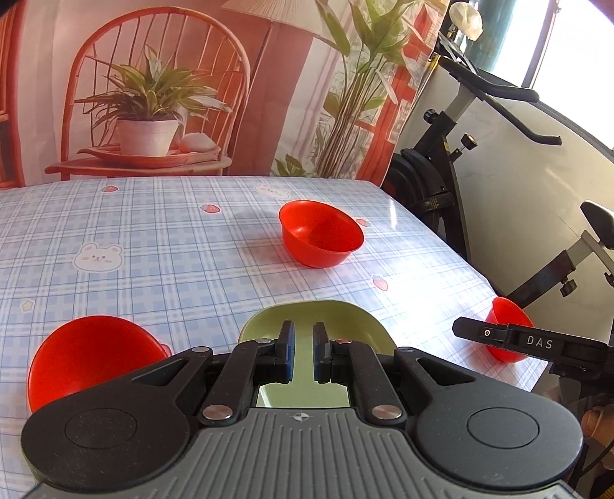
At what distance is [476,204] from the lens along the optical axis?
100.1 centimetres

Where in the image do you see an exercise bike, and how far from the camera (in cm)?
(453, 173), 81.2 cm

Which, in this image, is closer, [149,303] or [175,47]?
[149,303]

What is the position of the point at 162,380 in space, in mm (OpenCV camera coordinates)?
(-42, 37, 75)

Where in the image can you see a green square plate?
(319, 315)

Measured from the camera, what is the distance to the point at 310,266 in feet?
1.247

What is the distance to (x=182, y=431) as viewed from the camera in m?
0.050

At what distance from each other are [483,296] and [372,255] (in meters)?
0.247

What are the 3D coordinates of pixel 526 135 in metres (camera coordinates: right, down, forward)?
(0.800, -0.442, 0.713)

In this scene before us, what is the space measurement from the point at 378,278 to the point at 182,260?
0.893 feet

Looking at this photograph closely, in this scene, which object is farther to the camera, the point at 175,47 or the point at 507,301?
the point at 175,47

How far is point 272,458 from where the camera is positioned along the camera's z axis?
0.045 m

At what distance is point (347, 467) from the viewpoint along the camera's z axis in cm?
4.3

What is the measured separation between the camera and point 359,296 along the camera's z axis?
371mm

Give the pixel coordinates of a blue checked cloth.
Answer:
[154,238]

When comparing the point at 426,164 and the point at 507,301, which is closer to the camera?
the point at 507,301

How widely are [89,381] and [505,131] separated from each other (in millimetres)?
1319

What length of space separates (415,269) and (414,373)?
416 millimetres

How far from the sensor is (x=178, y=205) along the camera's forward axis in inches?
16.12

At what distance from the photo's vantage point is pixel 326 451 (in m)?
0.047
